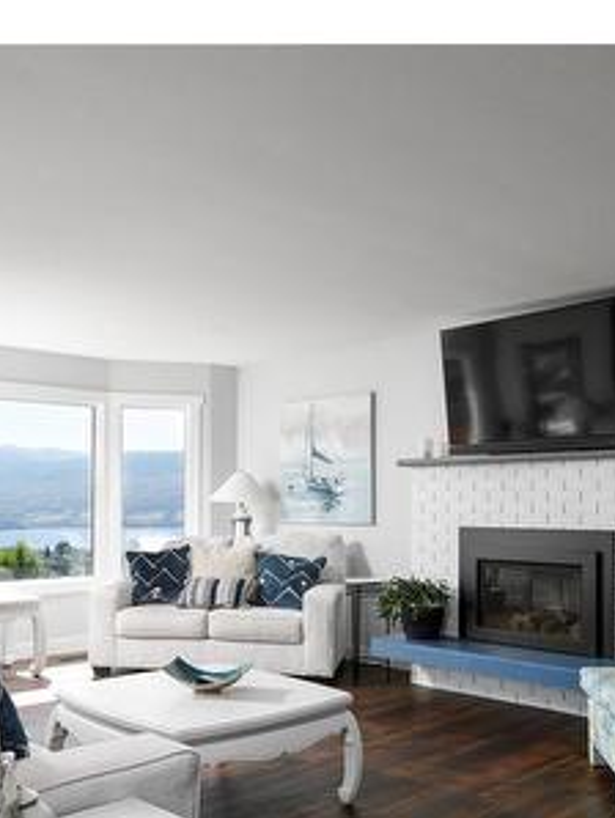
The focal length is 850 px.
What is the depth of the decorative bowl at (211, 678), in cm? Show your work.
Edge pixels: (163, 668), (242, 677)
Actual size ≈ 31.1 cm
Size in the image = √((242 − 163)² + (677 − 668)²) = 80 px
Distance = focal length × actual size / size in the image = 850 × 31.1 / 80 = 330.4 cm
